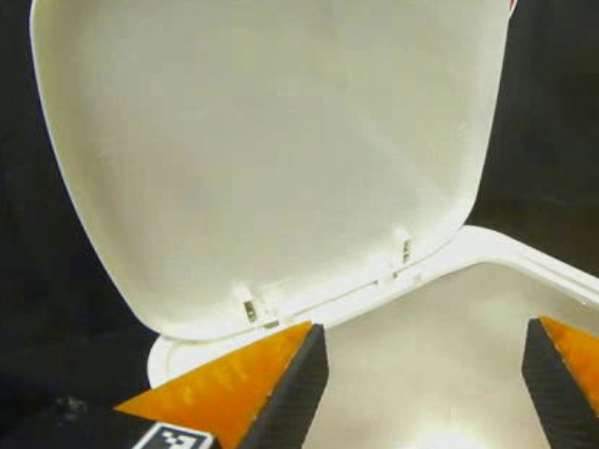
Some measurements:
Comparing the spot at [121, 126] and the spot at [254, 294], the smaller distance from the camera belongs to the spot at [121, 126].
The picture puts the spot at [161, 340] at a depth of 0.20m.
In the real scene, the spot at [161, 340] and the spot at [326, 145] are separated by 0.12m, point to point.
